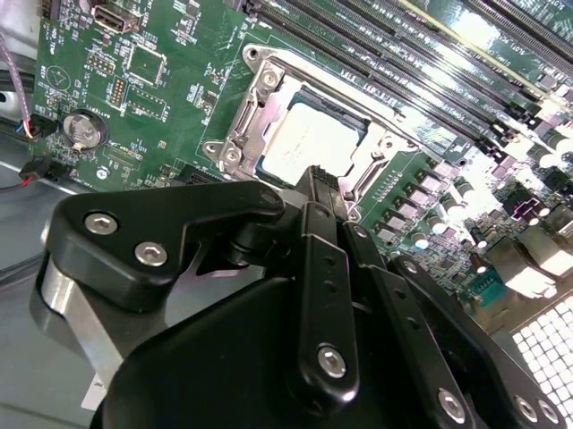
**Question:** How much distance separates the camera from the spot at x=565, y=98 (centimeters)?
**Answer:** Estimated at 17 cm.

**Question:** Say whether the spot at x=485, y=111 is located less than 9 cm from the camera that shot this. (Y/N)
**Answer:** N.

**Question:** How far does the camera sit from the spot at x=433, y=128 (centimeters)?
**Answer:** Estimated at 18 cm.

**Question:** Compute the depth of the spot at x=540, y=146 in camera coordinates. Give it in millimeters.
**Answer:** It's roughly 186 mm from the lens.

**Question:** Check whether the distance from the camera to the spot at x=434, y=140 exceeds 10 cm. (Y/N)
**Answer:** Y.

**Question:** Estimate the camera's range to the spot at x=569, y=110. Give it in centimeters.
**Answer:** Depth: 18 cm.

